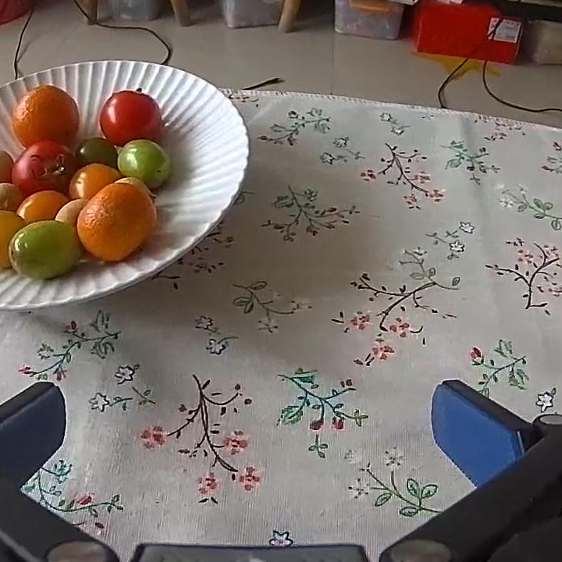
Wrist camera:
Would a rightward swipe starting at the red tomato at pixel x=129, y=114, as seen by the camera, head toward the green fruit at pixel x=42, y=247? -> no
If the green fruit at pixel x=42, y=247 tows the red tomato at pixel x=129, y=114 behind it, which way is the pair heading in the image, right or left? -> left
